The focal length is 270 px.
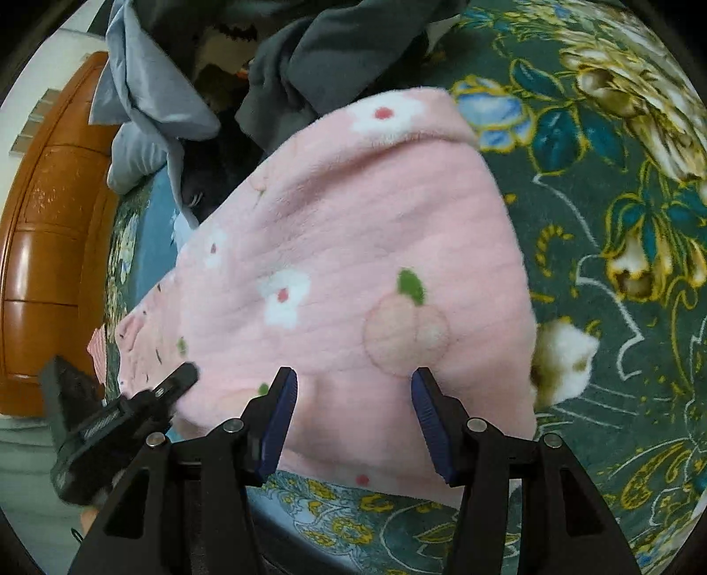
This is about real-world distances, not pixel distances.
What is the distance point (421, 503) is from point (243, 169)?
34.1 cm

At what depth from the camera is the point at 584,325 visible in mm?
107

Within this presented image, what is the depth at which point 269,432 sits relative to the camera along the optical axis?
7.7 cm

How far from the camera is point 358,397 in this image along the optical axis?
131 millimetres

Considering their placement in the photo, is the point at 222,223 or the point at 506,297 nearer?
the point at 506,297

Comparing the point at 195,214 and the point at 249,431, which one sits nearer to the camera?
the point at 249,431

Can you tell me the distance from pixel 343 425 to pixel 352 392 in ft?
0.062

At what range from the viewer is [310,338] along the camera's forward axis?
14.6cm

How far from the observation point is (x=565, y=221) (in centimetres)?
11.4

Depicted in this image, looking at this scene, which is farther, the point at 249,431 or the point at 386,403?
the point at 386,403

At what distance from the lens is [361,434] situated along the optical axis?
12.7 centimetres

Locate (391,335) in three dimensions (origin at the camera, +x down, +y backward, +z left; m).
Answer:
(0.015, -0.124, -0.018)

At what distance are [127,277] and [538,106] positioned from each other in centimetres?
79.6

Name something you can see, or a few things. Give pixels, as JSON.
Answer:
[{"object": "floral bedspread", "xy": [619, 199]}, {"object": "wooden headboard", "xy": [49, 248]}]

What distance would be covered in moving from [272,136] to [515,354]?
0.244 m

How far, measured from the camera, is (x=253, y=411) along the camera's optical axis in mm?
85

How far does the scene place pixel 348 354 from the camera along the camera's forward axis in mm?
135

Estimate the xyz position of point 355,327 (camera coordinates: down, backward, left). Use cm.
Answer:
(1.2, -13.2, -0.1)
